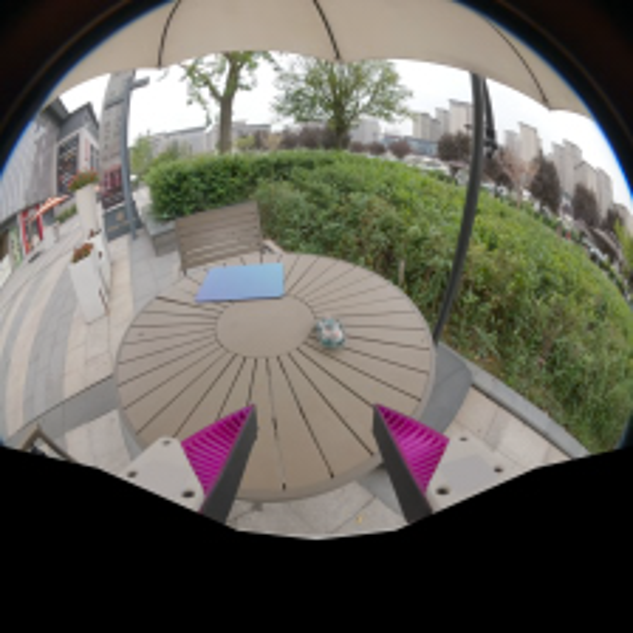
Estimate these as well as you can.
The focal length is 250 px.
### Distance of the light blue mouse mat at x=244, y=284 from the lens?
Its depth is about 72.9 centimetres.

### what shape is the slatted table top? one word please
round

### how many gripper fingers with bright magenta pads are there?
two of them

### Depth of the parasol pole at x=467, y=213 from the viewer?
74.8 centimetres from the camera.

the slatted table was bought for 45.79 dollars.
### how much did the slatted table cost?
it cost 45.79 dollars.

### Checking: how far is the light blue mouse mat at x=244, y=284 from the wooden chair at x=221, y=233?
Straight line: 66.9 centimetres.

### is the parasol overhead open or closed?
the parasol is open.

